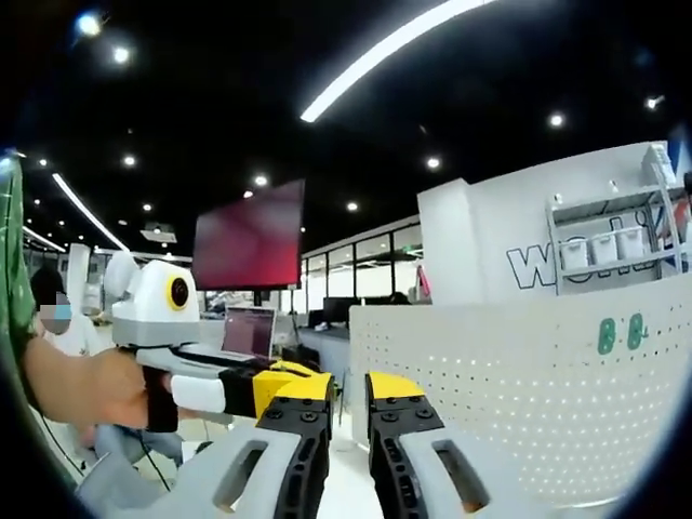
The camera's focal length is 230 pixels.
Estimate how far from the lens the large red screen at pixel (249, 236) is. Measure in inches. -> around 29 inches
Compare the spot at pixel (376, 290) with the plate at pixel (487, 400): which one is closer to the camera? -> the plate at pixel (487, 400)
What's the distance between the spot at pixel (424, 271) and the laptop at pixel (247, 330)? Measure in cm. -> around 239 centimetres
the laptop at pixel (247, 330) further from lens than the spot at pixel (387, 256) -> no
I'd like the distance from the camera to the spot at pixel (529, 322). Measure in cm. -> around 22 centimetres
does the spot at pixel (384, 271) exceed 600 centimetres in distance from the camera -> no
